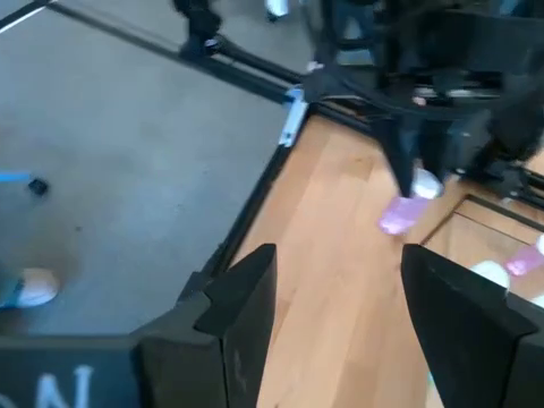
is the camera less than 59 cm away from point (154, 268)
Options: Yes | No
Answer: No
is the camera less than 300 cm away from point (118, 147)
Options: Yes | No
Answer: Yes
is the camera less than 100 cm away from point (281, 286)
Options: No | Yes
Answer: Yes
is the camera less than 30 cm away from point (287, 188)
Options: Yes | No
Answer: No
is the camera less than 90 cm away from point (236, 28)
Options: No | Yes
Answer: No
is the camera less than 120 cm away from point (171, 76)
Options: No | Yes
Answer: No
